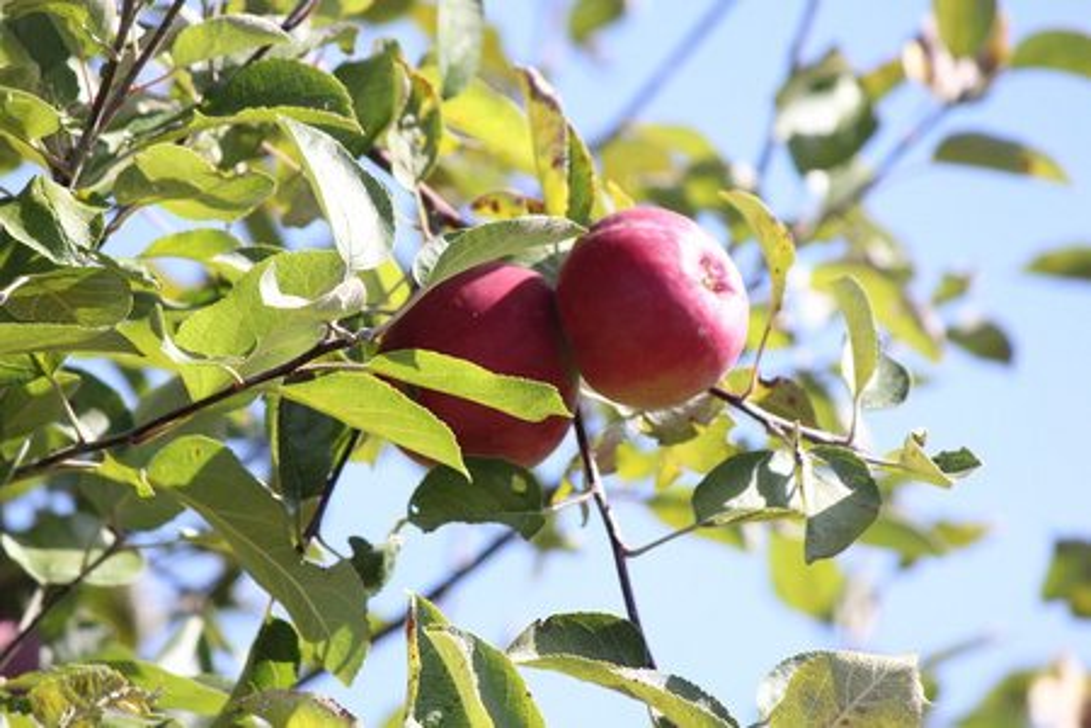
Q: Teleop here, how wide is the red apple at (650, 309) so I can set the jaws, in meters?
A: Approximately 0.073 m
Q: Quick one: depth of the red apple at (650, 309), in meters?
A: Approximately 0.746 m
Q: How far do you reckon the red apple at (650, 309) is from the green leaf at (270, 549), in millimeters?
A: Approximately 164 mm
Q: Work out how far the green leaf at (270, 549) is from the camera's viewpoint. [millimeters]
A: Approximately 698 mm
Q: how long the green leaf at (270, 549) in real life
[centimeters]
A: Approximately 9.8 cm
